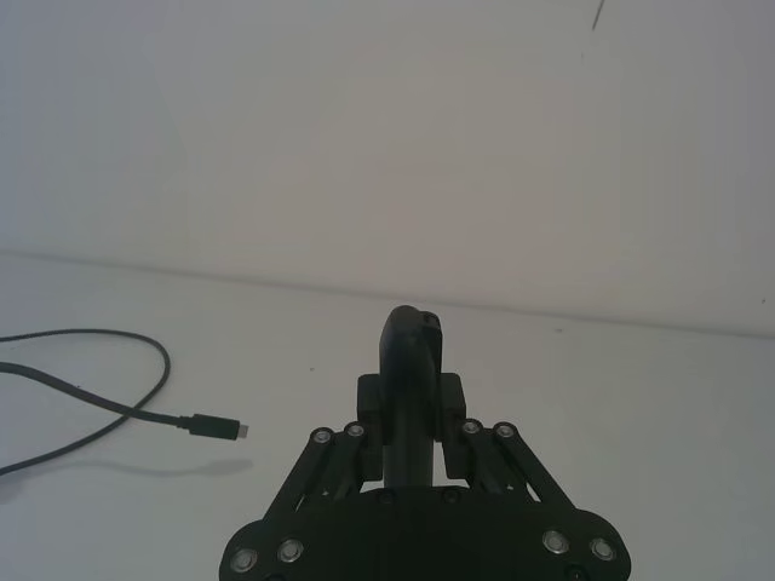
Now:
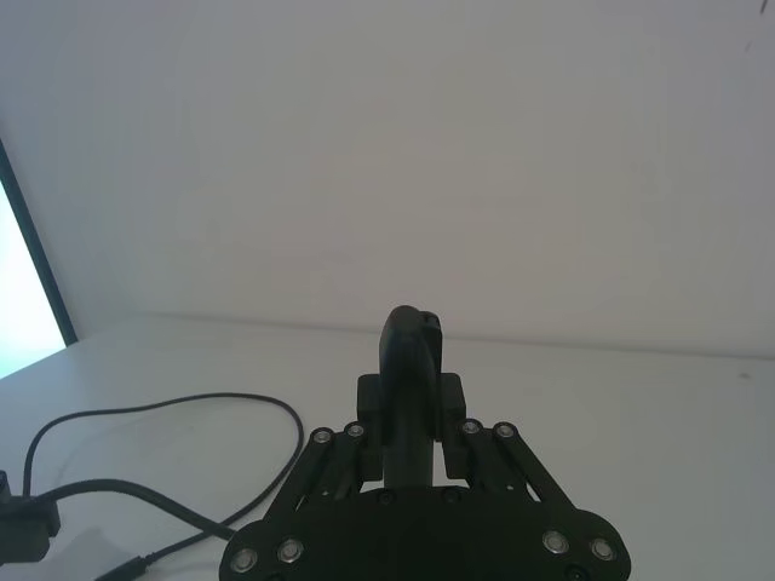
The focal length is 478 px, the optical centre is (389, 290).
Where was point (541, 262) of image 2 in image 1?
[410, 220]
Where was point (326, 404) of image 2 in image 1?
[197, 341]
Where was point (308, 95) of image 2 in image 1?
[192, 31]
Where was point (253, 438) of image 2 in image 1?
[119, 370]
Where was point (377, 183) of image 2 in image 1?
[260, 131]
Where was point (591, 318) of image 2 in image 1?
[450, 275]
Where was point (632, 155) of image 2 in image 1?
[490, 131]
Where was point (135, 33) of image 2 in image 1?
out of view
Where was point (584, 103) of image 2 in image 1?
[453, 78]
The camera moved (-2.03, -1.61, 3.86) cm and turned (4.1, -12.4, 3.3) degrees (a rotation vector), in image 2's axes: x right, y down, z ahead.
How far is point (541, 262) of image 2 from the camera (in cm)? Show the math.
Same point in image 1: (410, 220)
Lens distortion: small
Corrected for the turn = (410, 220) rotated by (-4.1, 12.4, -3.3) degrees = (512, 249)
Parallax in x = 512 - 541 = -29 px
Pixels from centre = 512 - 389 = 123 px
Depth = (focal length * move right - pixels from centre * move ahead) / parallax = (478 * (-2.03) - 123 * 3.86) / (-29) = (-970.34 - 474.78) / (-29) = -1445.12 / (-29) = 49.8 cm
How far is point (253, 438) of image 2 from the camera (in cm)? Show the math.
Same point in image 1: (119, 370)
Lens distortion: small
Corrected for the turn = (119, 370) rotated by (-4.1, 12.4, -3.3) degrees = (245, 408)
Parallax in y = 408 - 438 = -30 px
Pixels from centre = 408 - 290 = 118 px
Depth = (focal length * move down - pixels from centre * move ahead) / parallax = (478 * (-1.61) - 118 * 3.86) / (-30) = (-769.58 - 455.48) / (-30) = -1225.06 / (-30) = 40.8 cm
